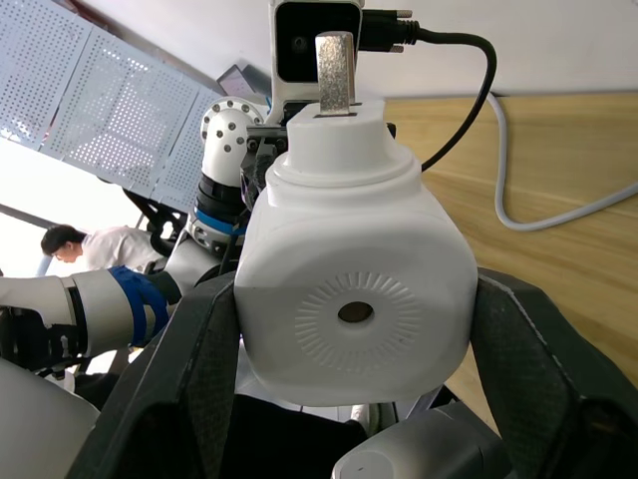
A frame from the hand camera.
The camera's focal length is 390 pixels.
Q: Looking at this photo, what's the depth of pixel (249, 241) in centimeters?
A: 9.0cm
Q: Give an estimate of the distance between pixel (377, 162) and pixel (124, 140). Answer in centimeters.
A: 138.6cm
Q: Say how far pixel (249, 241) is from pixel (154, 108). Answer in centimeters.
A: 136.7cm
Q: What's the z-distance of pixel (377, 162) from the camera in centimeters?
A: 8.4cm
